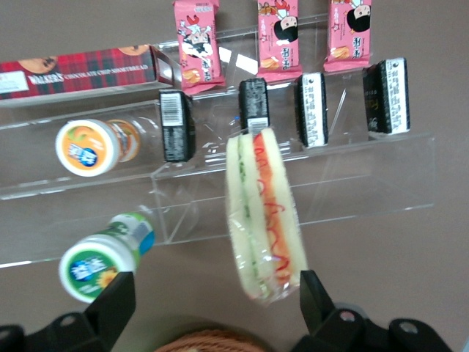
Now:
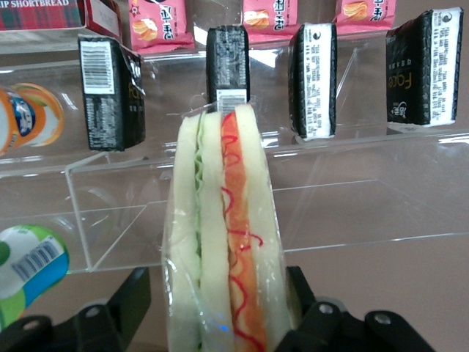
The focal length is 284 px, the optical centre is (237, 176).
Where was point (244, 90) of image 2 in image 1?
[266, 118]
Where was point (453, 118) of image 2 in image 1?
[408, 128]
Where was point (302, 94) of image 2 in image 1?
[303, 119]
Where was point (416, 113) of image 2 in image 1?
[383, 126]
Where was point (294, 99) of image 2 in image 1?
[299, 121]
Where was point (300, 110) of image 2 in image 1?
[303, 128]
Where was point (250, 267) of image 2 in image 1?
[278, 222]
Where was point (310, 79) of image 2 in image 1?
[308, 108]
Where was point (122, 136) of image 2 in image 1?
[186, 152]
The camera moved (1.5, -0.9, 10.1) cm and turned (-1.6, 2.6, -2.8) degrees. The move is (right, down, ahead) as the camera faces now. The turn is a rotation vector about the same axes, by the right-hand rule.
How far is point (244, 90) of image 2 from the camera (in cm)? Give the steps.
Match in image 1: (266, 118)
Lens distortion: small
Corrected for the turn = (266, 118) rotated by (1.6, -2.6, 2.8) degrees = (256, 111)
Disparity in y = 111 - 90 = 21 px
Pixels from centre = 111 - 176 = -65 px
Depth = (focal length * move down - pixels from centre * move ahead) / disparity = (284 * (-0.9) - (-65) * 10.1) / 21 = (-255.6 - (-656.5)) / 21 = 400.9 / 21 = 19.1 cm
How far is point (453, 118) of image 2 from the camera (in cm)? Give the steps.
Match in image 1: (408, 128)
Lens distortion: small
Corrected for the turn = (408, 128) rotated by (1.6, -2.6, 2.8) degrees = (394, 129)
Disparity in x = 394 - 453 = -59 px
Pixels from centre = 394 - 237 = 157 px
Depth = (focal length * move right - pixels from centre * move ahead) / disparity = (284 * 1.5 - 157 * 10.1) / (-59) = (426 - 1585.7) / (-59) = -1159.7 / (-59) = 19.7 cm
